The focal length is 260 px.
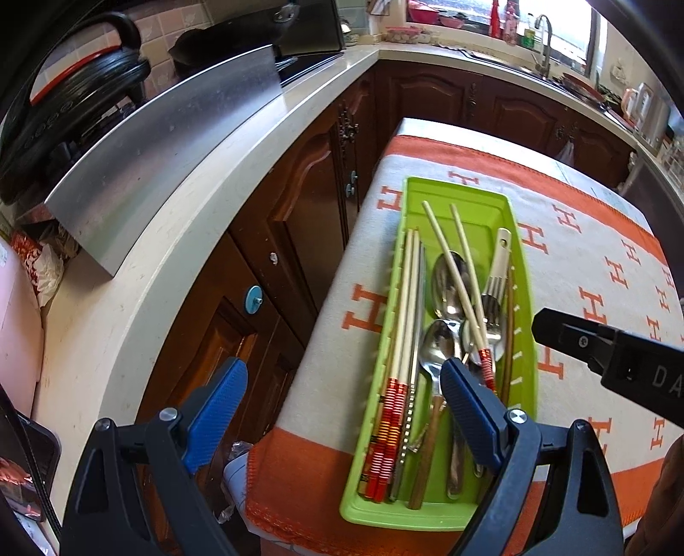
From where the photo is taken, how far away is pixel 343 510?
0.11 metres

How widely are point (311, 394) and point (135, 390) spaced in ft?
0.45

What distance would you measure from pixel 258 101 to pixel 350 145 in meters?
0.33

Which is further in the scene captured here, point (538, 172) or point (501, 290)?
point (538, 172)

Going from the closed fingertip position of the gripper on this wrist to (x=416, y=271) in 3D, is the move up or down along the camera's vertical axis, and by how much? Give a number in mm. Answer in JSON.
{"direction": "up", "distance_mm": 51}

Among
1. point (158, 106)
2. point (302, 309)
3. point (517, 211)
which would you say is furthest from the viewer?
point (302, 309)

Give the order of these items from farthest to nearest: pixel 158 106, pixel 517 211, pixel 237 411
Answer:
pixel 237 411
pixel 517 211
pixel 158 106

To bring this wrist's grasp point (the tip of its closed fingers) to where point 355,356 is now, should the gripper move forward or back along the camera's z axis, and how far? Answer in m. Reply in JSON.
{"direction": "forward", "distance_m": 0.076}

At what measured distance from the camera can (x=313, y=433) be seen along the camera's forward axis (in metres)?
0.18

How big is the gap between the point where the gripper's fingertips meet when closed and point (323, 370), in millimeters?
79

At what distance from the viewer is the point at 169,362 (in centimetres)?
19.4

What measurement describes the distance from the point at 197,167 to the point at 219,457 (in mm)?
353

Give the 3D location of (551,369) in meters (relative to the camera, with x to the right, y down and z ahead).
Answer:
(0.196, 0.074, 0.177)

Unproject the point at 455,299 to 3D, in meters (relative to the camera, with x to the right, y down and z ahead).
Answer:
(0.095, 0.008, 0.203)

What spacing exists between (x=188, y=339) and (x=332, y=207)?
429mm

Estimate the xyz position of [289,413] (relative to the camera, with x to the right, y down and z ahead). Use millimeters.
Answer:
(-40, 97, 188)

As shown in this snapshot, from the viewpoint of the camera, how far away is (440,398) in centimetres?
16.7

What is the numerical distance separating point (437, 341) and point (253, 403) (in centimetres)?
30.4

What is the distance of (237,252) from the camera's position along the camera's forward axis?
27.1 centimetres

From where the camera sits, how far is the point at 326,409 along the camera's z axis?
7.33 inches

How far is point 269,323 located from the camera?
0.38 metres

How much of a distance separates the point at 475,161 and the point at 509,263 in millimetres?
228

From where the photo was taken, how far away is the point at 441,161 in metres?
0.34

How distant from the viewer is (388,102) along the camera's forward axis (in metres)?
0.75

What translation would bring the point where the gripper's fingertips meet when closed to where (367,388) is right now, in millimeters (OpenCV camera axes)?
(21, 41, 62)

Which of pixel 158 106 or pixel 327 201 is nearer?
pixel 158 106

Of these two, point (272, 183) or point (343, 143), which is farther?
point (343, 143)
